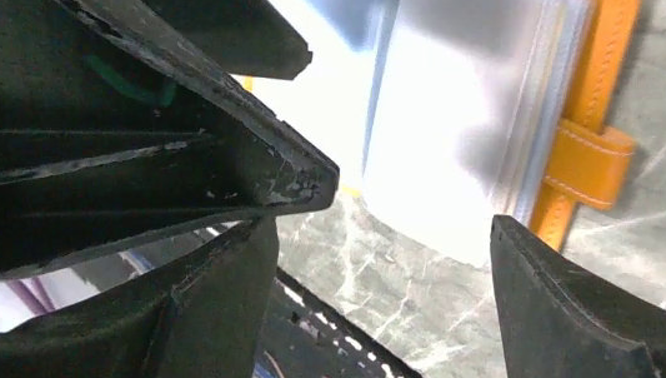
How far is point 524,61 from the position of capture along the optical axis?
0.515 feet

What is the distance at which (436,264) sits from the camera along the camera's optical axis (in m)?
0.217

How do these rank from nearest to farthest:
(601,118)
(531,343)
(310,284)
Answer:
(531,343) < (601,118) < (310,284)

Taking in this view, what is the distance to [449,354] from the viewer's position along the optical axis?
0.224 m

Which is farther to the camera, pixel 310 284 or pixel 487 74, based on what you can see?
pixel 310 284

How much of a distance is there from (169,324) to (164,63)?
4.6cm

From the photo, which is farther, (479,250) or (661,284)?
(479,250)

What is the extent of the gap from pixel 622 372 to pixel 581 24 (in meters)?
0.116

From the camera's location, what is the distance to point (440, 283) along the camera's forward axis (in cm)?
21.8

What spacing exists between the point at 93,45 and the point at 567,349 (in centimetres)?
9.5

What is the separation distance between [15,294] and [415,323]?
1.538 ft

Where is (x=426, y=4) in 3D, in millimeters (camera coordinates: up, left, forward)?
(62, -32, 177)

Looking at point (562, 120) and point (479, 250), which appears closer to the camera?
point (562, 120)

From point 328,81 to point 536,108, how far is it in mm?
90

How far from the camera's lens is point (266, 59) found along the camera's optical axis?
0.615 ft

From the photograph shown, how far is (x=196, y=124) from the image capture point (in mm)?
118

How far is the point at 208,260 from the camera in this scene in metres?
0.108

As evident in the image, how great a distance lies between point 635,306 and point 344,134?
0.501ft

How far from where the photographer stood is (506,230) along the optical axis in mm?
123

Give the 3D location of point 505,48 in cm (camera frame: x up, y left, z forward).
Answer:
(4.3, -5.3, 16.0)

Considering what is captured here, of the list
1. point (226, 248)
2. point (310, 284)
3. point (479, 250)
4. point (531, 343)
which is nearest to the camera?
point (531, 343)

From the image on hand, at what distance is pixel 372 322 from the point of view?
0.821 ft

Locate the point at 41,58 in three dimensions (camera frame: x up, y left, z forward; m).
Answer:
(0.023, 0.052, 0.102)
